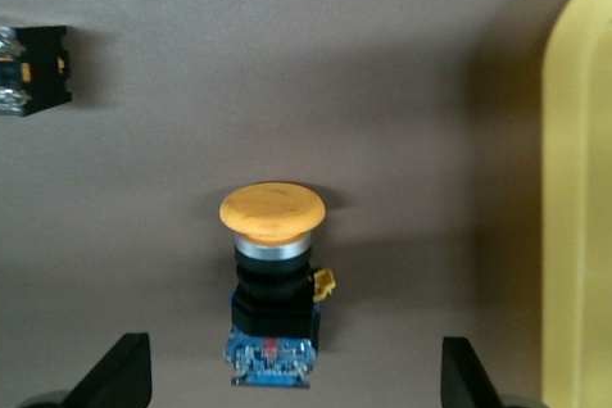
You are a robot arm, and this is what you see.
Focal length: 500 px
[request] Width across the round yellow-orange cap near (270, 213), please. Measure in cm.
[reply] 3.8 cm
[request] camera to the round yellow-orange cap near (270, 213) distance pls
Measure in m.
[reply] 0.177 m
